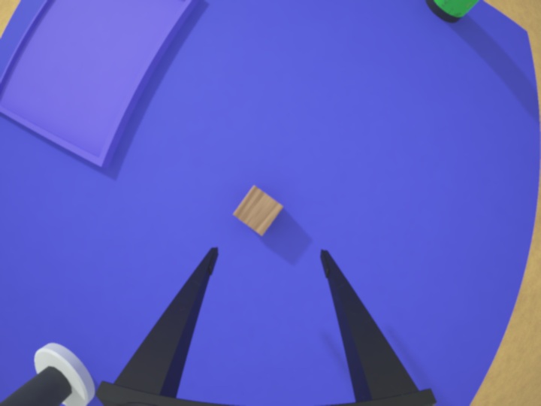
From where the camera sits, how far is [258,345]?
9.10 inches

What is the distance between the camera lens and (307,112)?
23.1 centimetres

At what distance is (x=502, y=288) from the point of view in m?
0.230

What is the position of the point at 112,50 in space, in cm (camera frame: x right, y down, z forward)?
(-17.0, -16.4, 22.9)

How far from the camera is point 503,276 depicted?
0.756 ft

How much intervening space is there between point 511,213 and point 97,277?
0.458 meters

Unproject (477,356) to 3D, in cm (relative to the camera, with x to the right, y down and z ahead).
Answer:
(25.3, 18.7, 23.0)

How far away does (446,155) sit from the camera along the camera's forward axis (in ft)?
0.758

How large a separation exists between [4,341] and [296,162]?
486 millimetres

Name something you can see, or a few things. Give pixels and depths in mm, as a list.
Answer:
- tray (88, 69): 229 mm
- cube (258, 210): 204 mm

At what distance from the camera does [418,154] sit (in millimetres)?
231

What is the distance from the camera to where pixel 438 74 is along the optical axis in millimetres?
231

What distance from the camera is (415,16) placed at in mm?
231

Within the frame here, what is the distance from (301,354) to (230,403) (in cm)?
9.7

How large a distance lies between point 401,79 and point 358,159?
9.9cm
